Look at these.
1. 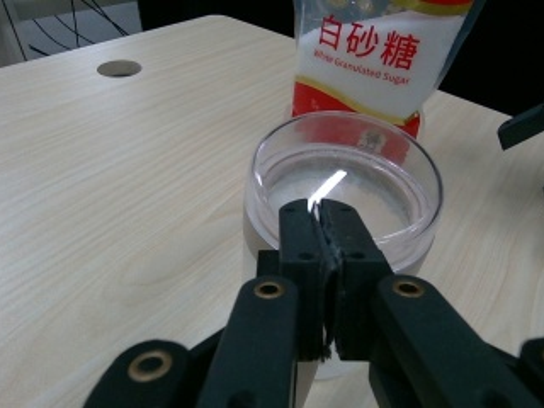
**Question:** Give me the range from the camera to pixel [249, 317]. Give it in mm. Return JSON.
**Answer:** {"result_mm": 64}

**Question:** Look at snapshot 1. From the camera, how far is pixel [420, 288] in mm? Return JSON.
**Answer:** {"result_mm": 71}

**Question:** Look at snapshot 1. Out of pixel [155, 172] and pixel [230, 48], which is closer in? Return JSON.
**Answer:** {"result": "pixel [155, 172]"}

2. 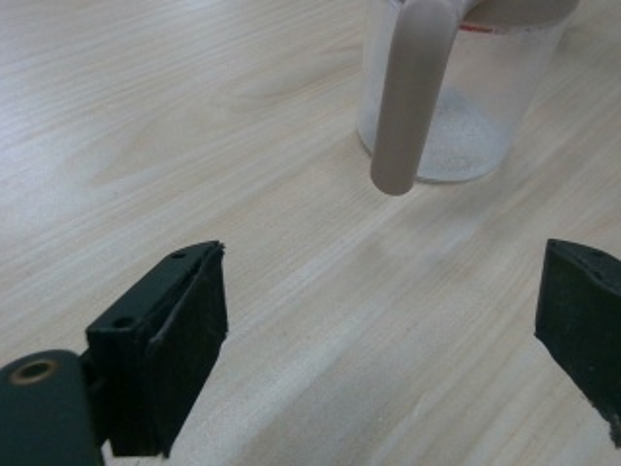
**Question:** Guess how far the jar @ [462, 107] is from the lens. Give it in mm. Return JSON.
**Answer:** {"result_mm": 163}

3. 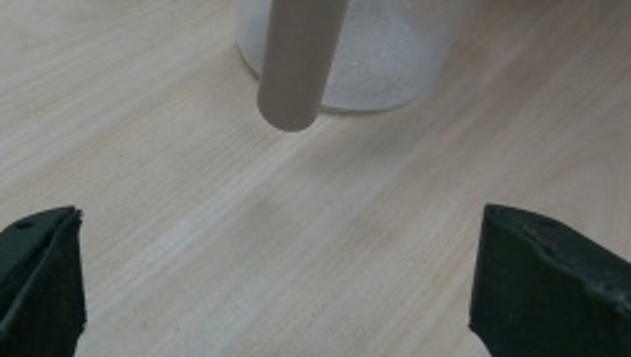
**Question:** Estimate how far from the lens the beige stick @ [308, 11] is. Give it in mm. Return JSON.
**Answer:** {"result_mm": 128}

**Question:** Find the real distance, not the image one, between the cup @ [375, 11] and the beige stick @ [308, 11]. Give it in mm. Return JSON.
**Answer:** {"result_mm": 42}

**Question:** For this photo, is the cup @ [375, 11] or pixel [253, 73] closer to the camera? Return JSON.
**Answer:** {"result": "cup @ [375, 11]"}

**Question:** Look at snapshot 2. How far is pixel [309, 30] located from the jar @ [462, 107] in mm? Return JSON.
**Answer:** {"result_mm": 170}

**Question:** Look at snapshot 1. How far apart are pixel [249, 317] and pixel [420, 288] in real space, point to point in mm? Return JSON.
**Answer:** {"result_mm": 34}

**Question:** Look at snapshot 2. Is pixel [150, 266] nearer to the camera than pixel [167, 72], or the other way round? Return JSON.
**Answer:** {"result": "pixel [150, 266]"}

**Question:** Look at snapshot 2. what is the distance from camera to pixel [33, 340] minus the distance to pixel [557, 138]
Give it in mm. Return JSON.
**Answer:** {"result_mm": -70}

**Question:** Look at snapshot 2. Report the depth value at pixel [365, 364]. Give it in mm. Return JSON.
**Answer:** {"result_mm": 143}

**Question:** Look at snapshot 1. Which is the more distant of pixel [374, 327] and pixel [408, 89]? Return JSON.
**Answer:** {"result": "pixel [408, 89]"}

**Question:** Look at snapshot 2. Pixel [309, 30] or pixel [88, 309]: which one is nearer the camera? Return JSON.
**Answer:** {"result": "pixel [88, 309]"}

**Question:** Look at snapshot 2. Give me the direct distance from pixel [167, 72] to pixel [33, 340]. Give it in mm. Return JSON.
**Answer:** {"result_mm": 169}

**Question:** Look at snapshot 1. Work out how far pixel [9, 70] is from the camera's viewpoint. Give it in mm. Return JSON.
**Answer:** {"result_mm": 417}

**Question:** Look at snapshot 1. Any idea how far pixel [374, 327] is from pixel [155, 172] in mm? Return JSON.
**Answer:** {"result_mm": 259}

